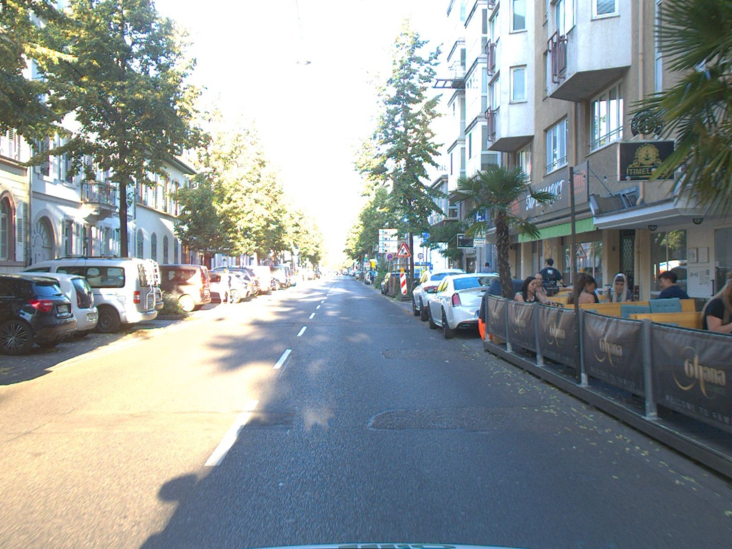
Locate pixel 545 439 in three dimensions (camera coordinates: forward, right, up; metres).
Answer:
(6.90, 1.67, -1.46)

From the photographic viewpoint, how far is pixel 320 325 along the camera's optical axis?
2093 centimetres

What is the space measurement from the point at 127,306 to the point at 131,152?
6894mm

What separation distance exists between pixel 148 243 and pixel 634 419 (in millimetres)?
41684

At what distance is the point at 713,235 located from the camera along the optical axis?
1564 centimetres

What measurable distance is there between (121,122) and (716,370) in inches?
962

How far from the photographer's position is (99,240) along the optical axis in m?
36.3

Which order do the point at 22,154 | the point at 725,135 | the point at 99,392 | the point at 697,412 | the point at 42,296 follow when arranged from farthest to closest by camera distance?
the point at 22,154
the point at 42,296
the point at 99,392
the point at 697,412
the point at 725,135

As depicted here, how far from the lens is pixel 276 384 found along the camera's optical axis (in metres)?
10.1

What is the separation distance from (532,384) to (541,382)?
128mm

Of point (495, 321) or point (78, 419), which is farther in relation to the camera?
point (495, 321)

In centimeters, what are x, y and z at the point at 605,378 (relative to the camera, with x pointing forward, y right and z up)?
(840, 271, -112)

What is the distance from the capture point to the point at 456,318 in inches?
692

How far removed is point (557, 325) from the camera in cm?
987

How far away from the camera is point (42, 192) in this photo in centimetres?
2947

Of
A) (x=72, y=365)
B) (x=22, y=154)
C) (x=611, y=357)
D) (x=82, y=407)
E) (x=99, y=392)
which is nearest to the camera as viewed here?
(x=611, y=357)

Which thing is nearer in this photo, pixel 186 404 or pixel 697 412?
pixel 697 412

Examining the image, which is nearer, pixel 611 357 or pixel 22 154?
pixel 611 357

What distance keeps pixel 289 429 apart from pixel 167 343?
992 cm

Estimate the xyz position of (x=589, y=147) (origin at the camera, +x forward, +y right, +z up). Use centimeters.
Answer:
(2332, 703, 382)

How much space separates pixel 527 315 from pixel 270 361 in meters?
4.48

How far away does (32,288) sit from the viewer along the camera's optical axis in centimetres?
1385

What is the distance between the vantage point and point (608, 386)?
8.71 metres
